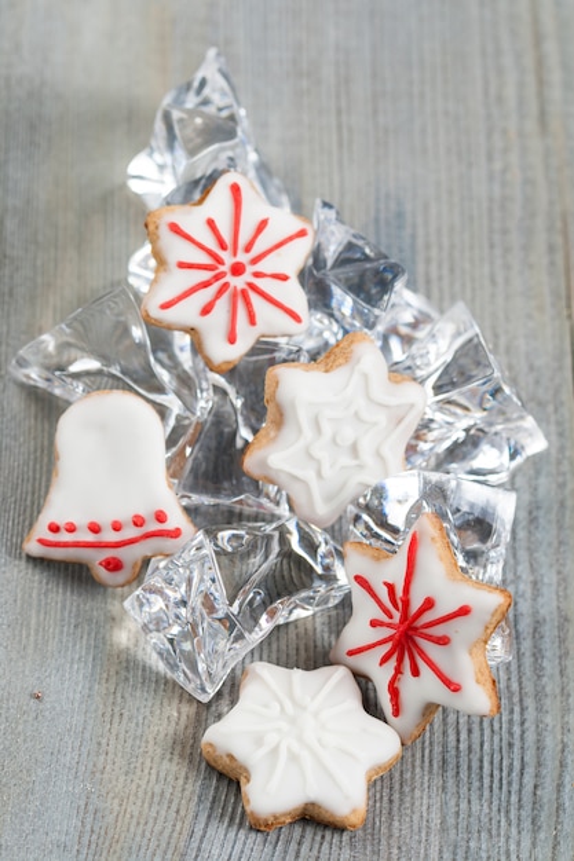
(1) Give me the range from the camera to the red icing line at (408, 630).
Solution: About 518 millimetres from the camera.
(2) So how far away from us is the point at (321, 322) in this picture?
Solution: Roughly 578 millimetres from the viewpoint.
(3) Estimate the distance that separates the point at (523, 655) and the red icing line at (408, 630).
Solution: They're about 56 millimetres apart.
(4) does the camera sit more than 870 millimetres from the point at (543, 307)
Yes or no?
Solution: no
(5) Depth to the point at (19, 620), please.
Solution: Roughly 544 millimetres.
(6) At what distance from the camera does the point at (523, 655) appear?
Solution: It's about 555 millimetres away.
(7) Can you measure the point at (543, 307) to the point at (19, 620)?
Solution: I'd say 215 millimetres.
